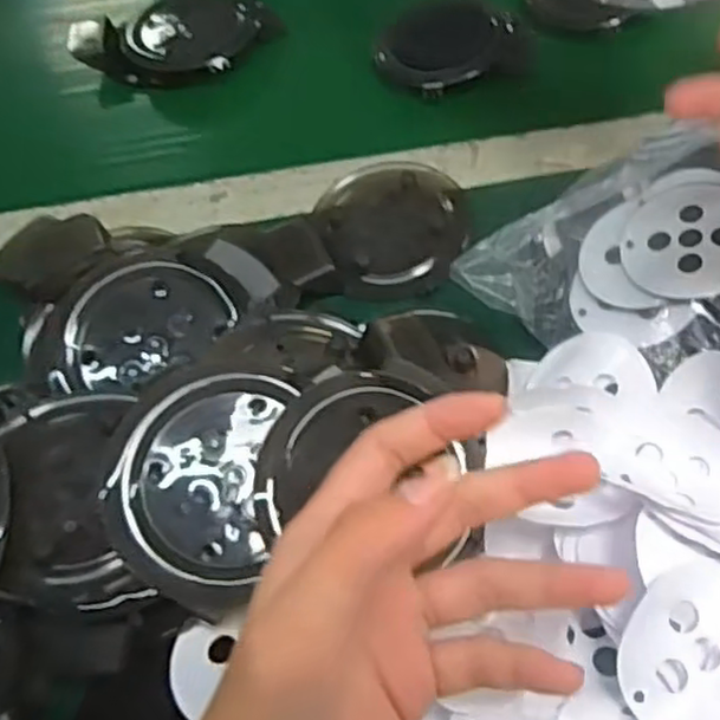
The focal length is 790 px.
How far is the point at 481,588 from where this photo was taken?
239mm

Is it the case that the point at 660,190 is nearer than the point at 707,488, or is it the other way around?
the point at 707,488

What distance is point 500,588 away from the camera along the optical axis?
0.237 m

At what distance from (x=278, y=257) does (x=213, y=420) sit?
11.5cm

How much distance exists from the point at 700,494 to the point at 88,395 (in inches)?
10.35

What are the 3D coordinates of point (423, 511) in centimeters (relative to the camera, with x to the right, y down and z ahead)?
(1.7, 3.6, 19.2)

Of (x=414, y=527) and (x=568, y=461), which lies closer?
(x=414, y=527)

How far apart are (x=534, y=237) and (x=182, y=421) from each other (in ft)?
0.610

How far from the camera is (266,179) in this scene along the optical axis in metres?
0.475

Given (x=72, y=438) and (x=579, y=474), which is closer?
(x=579, y=474)

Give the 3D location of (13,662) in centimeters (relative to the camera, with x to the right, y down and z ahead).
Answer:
(-11.8, 10.6, 31.8)

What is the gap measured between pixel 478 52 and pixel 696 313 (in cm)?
26.4

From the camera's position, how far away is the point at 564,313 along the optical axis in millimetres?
350

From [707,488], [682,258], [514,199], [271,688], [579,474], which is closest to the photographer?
[271,688]

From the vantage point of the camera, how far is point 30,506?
340mm

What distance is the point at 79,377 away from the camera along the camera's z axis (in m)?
0.381

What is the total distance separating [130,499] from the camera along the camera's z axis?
312 mm

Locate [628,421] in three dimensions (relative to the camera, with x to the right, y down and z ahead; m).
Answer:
(0.112, 0.025, 0.314)

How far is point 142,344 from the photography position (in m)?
0.382

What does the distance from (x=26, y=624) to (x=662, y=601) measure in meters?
0.227

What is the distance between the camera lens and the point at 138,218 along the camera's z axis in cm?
47.8

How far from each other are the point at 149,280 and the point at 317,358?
0.084 meters

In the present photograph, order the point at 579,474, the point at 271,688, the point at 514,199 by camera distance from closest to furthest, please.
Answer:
1. the point at 271,688
2. the point at 579,474
3. the point at 514,199
